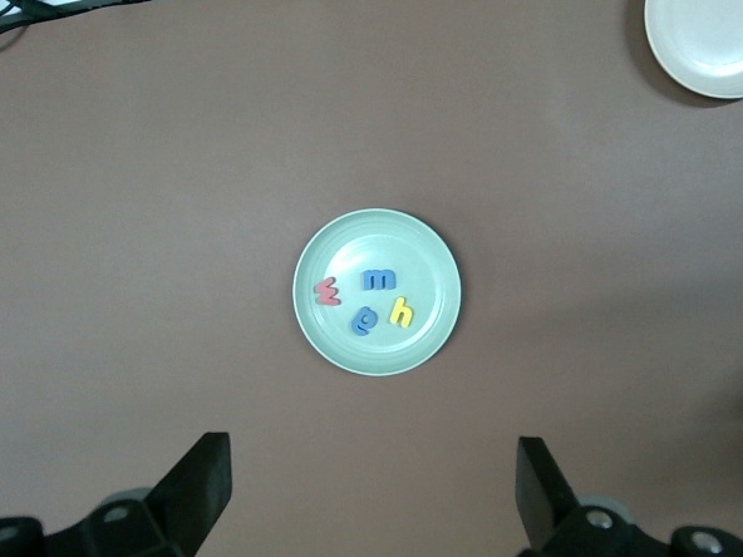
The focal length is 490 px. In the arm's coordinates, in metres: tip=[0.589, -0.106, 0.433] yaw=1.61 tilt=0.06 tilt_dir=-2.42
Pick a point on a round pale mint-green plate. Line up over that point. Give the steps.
Round pale mint-green plate: at (378, 321)
Where the gripper would land: (411, 314)
Offset right in the picture ≈ -0.041 m
Offset up in the picture ≈ -0.009 m
Picture right, in the arm's axes = (cos(yaw), sin(yaw)) = (cos(1.61), sin(1.61)) = (-0.039, 0.999)
Picture up, in the arm's axes = (-sin(yaw), cos(yaw)) = (-0.999, -0.039)
Move = offset right × picture right + offset up × picture up = -0.041 × (-0.039, 0.999) + (-0.009) × (-0.999, -0.039) = (0.011, -0.041) m
Goal = tip + move = (0.589, -0.106) + (0.011, -0.041) = (0.600, -0.147) m
Length of the move = √(0.011² + (-0.041)²) = 0.042 m
Lined up before moving (within 0.02 m)? 0.042 ≥ 0.02, so no
